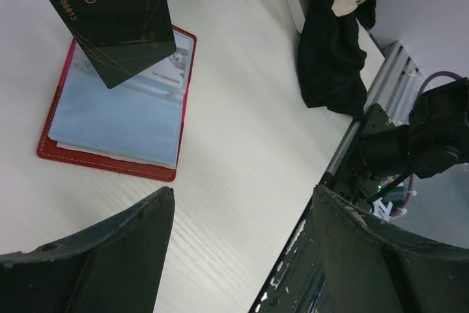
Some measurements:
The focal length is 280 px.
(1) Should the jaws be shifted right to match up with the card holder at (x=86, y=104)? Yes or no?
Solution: no
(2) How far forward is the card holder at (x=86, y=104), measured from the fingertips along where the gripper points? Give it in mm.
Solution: That'd be 93 millimeters.
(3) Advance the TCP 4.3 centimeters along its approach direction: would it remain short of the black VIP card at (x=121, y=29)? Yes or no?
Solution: yes
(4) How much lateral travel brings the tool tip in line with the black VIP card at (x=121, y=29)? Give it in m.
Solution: About 0.065 meters left, I think.
